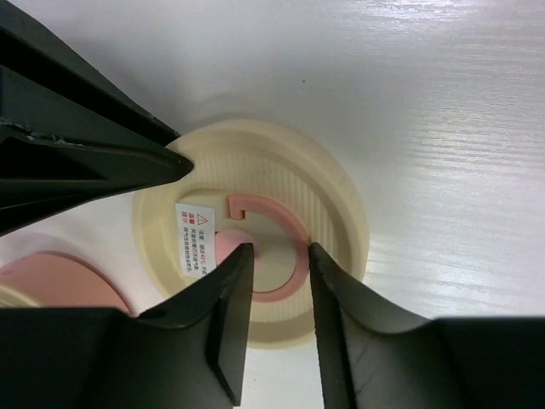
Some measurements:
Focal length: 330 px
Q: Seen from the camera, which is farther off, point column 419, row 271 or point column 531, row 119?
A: The more distant is point column 419, row 271.
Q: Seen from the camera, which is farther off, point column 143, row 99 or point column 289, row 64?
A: The more distant is point column 143, row 99.
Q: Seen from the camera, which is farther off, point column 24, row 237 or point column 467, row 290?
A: The more distant is point column 24, row 237.
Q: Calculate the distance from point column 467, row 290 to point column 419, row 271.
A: Roughly 2.3cm.
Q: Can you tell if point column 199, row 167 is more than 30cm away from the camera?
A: nope
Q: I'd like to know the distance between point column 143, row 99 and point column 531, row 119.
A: ~16.5cm
